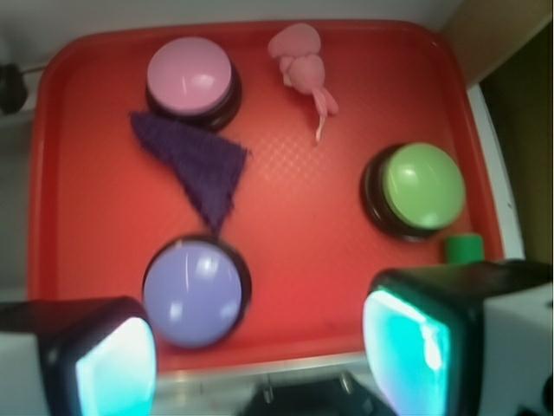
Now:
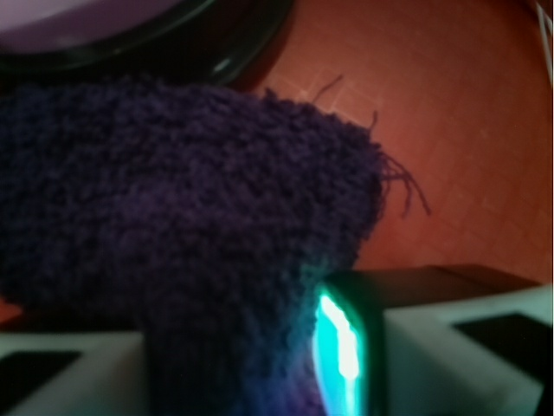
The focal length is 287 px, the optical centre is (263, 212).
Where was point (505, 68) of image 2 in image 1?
[297, 135]
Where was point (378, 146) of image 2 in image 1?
[251, 150]
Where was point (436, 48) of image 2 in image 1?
[274, 127]
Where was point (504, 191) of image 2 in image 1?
[286, 168]
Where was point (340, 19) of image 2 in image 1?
[248, 116]
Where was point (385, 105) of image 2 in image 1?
[255, 140]
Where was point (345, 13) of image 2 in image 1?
[250, 115]
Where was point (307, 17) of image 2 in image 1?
[239, 114]
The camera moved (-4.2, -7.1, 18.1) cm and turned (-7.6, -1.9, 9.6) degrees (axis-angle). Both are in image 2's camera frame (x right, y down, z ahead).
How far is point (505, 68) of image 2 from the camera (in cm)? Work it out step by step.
In image 1: (297, 135)
Lens distortion: too large to triangulate
Estimated depth: about 7.0 cm
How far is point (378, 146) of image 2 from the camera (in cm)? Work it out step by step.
In image 1: (251, 150)
Lens distortion: small
With the camera's turn undone = (251, 150) rotated by (7.6, 1.9, -9.6) degrees = (246, 111)
Disparity in x = 246 - 378 = -132 px
Pixels from centre = 246 - 263 = -17 px
Depth = (focal length * move right - pixels from centre * move ahead) / disparity = (287 * (-4.2) - (-17) * 18.1) / (-132) = (-1205.4 - (-307.7)) / (-132) = -897.7 / (-132) = 6.8 cm
